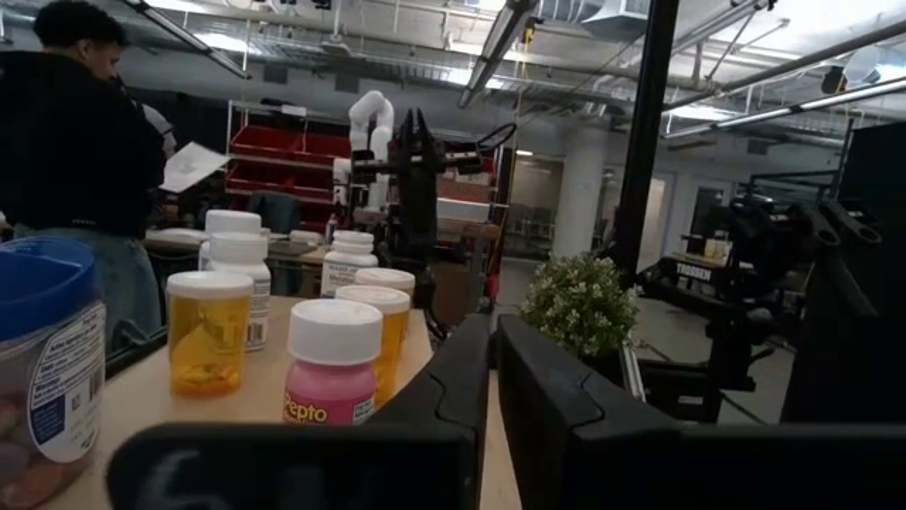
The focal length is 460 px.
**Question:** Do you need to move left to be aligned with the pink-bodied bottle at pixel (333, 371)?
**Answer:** Yes.

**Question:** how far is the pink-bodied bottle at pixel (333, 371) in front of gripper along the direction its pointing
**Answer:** 10.3 centimetres.

